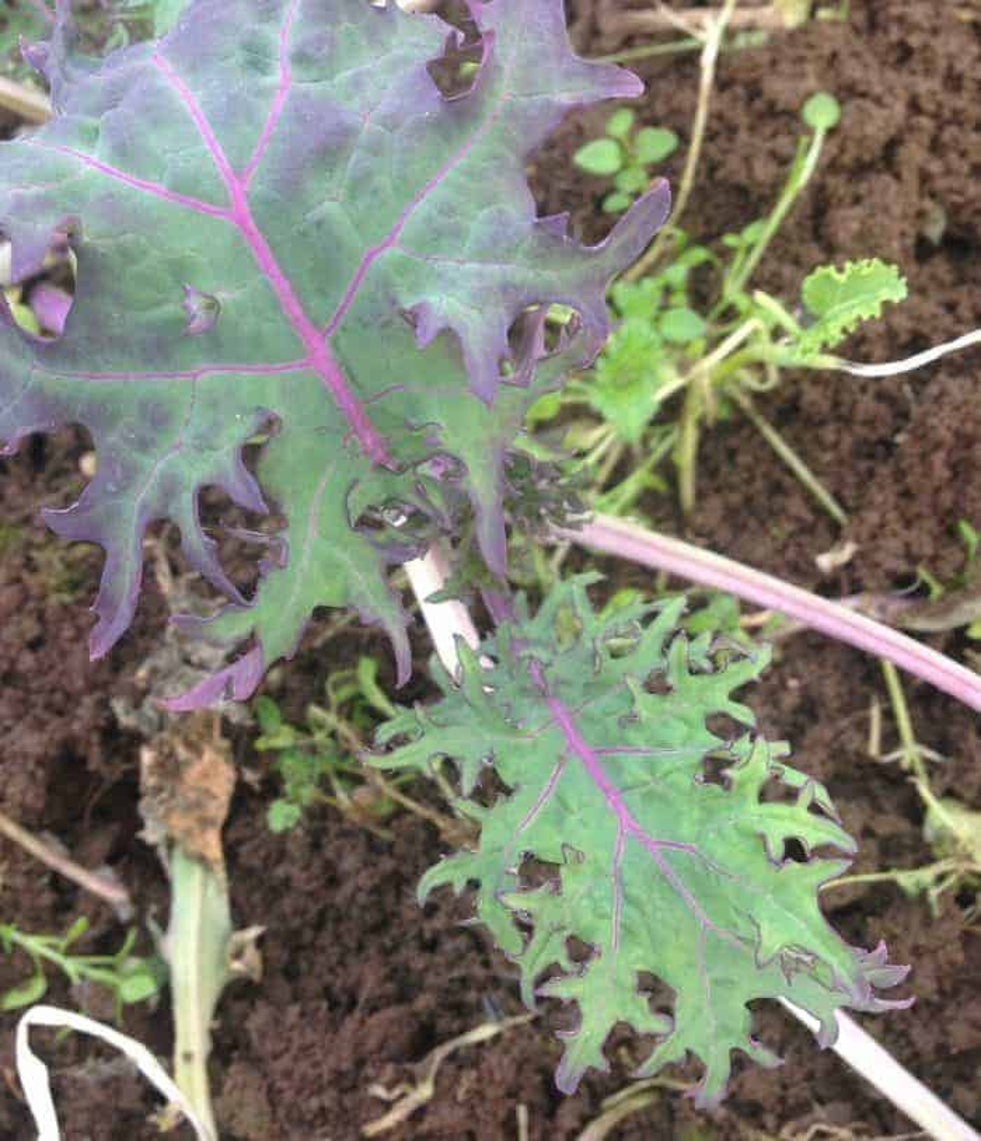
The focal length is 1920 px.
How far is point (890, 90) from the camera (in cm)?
46.0
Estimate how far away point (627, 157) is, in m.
0.472
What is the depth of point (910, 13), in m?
0.465
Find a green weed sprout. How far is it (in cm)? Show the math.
Location: (712, 341)
Edges: (594, 505), (838, 105)
Apparent size = √((838 - 594)² + (505 - 105)²) = 469 px
Physical size ≈ 11.0 cm
Distance from the camera = focal length · physical size / apparent size = 1920 · 11.0 / 469 = 45.0 cm
